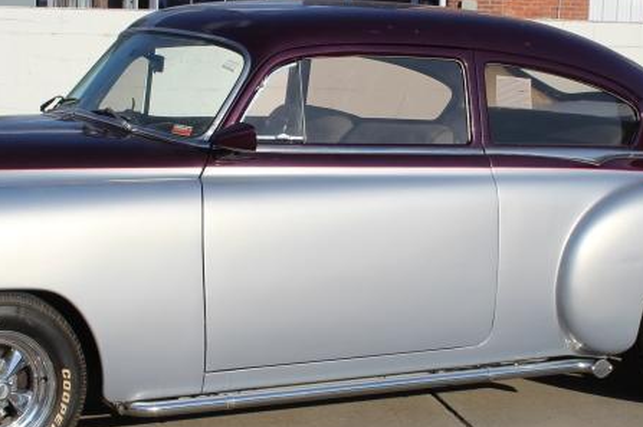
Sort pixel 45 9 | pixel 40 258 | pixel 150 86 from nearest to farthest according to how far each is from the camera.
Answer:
pixel 40 258, pixel 150 86, pixel 45 9

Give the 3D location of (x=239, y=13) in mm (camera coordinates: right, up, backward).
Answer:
(-346, 842, -6359)

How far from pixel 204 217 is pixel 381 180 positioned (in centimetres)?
81

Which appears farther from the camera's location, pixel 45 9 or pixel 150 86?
pixel 45 9

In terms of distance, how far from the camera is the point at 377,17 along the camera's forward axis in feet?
20.8

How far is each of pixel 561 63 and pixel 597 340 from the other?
1.20 meters

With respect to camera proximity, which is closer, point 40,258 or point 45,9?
point 40,258

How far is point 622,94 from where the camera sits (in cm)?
678

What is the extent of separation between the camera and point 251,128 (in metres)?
5.76

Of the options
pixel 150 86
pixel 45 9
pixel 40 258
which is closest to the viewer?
pixel 40 258

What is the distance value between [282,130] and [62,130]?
91 cm

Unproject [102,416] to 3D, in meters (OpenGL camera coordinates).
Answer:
(-0.92, -0.85, -6.31)

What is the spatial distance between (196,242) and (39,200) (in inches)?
23.7

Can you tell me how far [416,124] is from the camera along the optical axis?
628 cm

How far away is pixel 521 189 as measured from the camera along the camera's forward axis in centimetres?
624

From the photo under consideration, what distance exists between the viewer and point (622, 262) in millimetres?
6409

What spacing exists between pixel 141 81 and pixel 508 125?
61.8 inches

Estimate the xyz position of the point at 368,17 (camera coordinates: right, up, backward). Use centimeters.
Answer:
(20, 82, -631)

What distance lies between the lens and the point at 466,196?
6137 millimetres

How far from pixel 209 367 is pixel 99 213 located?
739 millimetres

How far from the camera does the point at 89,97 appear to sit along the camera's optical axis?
662 cm

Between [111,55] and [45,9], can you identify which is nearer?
[111,55]

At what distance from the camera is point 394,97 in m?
6.25
